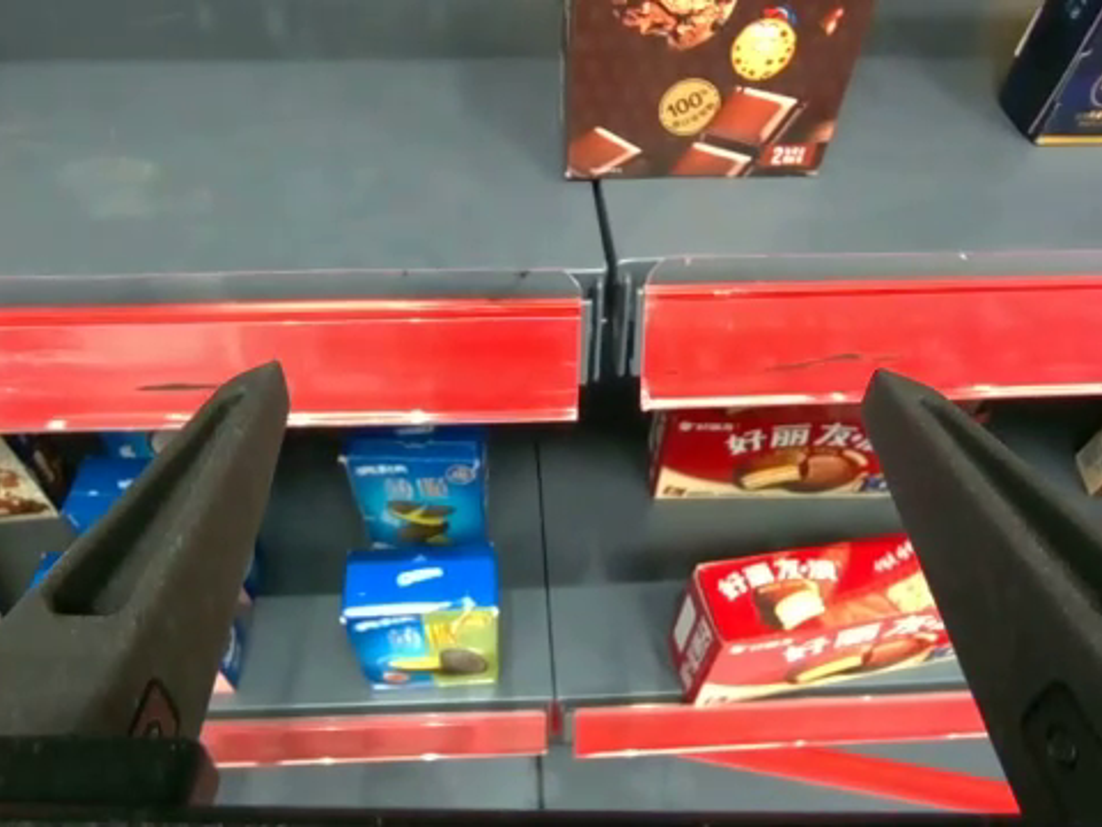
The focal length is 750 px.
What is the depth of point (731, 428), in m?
0.58
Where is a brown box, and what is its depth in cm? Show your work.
Location: (701, 83)
Edge pixels: (565, 89), (843, 89)
Size in the image = 843 - 565 = 278 px
Physical size ~ 9.0 cm
Depth = focal length * physical size / size in the image = 750 * 9.0 / 278 = 24.3 cm
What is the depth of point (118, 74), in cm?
30.6
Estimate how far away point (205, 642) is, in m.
0.09
